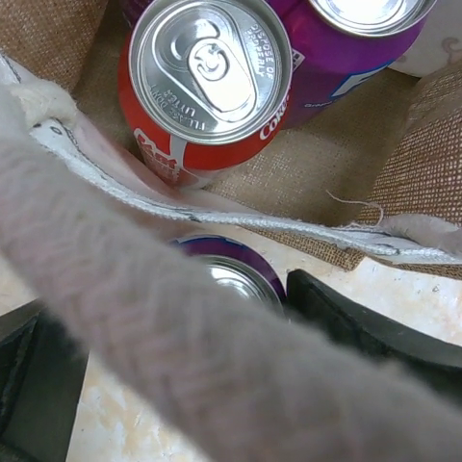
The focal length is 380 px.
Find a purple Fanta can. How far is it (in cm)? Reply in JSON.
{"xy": [344, 40], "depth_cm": 13.0}
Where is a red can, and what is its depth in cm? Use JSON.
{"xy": [204, 67], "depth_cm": 12.1}
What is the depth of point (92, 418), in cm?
23.9
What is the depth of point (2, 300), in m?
0.234
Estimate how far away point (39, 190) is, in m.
0.064
